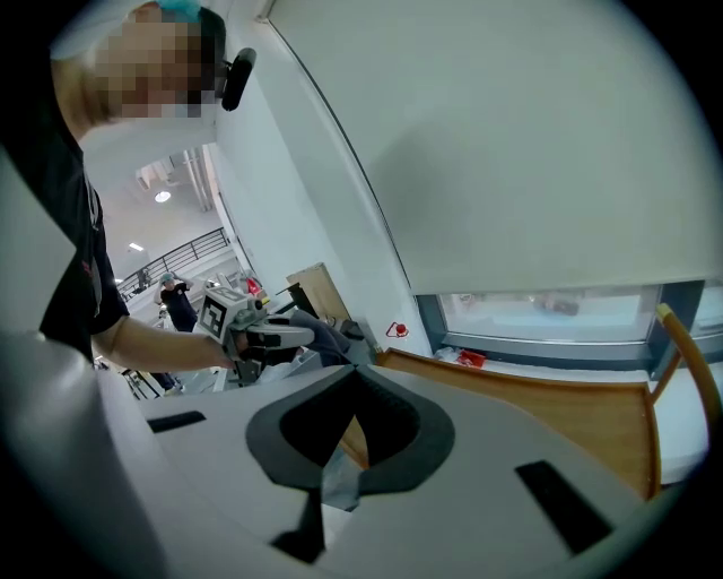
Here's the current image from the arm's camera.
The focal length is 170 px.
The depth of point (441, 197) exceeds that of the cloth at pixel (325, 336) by 13.9 cm.
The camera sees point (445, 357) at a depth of 66.9 cm.
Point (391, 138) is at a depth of 40.4 cm.
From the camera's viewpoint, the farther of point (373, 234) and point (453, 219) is point (373, 234).
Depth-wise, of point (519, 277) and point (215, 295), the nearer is point (215, 295).
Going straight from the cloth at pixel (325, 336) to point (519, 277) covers 46.8 cm.
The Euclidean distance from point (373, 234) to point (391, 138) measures 30.8 cm.
